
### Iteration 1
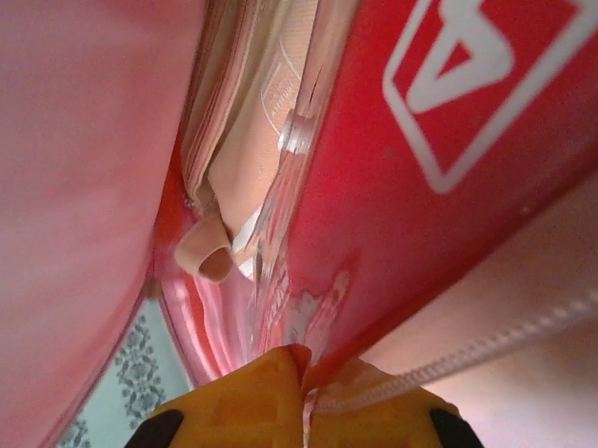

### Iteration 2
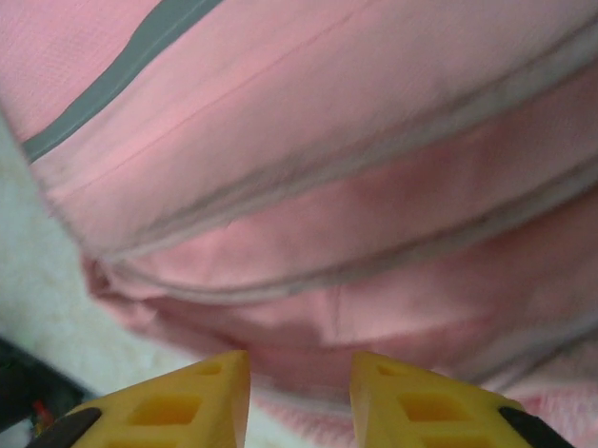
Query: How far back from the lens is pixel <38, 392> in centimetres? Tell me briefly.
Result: Approximately 39.2cm.
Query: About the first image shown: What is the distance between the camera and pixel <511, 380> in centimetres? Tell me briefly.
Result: About 14.0cm from the camera.
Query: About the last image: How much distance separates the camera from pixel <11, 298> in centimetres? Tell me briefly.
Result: It's about 38.8cm away.
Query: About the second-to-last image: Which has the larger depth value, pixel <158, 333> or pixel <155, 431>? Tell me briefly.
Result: I think pixel <158, 333>.
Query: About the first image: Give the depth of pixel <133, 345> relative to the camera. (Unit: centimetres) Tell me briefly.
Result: That's 69.4cm.
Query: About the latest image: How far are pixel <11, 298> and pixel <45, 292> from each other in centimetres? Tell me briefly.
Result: I'd say 7.7cm.
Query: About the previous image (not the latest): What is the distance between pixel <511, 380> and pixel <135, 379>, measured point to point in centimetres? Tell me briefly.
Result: Roughly 70.4cm.
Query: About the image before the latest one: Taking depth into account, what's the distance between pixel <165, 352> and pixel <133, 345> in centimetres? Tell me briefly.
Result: Close to 6.0cm.
